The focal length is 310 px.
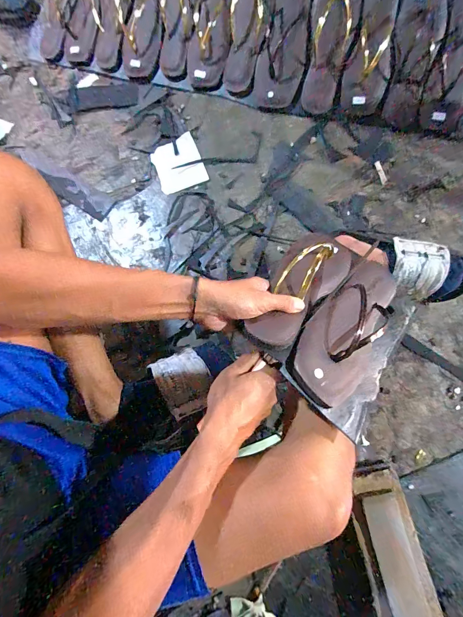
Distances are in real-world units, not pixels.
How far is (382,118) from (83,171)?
657 millimetres

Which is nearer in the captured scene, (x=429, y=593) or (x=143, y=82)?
(x=429, y=593)

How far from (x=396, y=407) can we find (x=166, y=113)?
787 millimetres

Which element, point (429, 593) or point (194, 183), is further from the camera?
point (194, 183)

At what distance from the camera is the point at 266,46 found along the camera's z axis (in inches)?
25.36

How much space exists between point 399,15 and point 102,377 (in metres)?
0.842

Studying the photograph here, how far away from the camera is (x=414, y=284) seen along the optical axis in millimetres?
494

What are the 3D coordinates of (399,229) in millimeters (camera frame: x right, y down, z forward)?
(344, -162, 618)

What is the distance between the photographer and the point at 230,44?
66.5 centimetres

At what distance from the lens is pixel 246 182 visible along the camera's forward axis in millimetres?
652

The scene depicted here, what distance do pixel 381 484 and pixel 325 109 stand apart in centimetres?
72.3

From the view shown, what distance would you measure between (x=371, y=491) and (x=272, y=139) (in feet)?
2.250

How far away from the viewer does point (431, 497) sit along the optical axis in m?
0.494

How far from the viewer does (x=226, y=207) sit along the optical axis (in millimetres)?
644

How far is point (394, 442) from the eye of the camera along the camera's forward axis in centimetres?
52.9

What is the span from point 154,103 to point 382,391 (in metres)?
0.796

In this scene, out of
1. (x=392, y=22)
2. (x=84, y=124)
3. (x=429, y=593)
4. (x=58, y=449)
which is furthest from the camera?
(x=84, y=124)

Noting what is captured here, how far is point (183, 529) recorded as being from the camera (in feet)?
0.989

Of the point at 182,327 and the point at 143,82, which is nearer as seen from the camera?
the point at 182,327

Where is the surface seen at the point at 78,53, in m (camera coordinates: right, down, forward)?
(-0.366, -0.620, 0.777)

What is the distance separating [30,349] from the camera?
40.4 cm

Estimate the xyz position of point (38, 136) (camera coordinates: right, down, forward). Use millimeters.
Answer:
(-450, -406, 759)

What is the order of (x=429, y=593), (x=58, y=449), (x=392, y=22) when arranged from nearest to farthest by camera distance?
(x=58, y=449) → (x=429, y=593) → (x=392, y=22)
